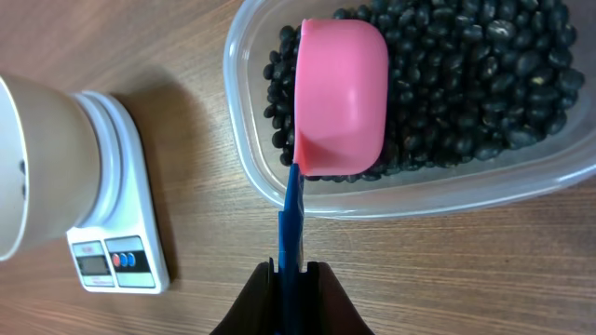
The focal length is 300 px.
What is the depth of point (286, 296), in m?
0.08
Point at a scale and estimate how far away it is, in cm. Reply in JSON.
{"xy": [115, 245], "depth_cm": 31.2}
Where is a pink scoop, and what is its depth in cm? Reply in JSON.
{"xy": [342, 68], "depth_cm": 12.2}
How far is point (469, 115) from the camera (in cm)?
14.0
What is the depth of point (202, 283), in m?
0.28
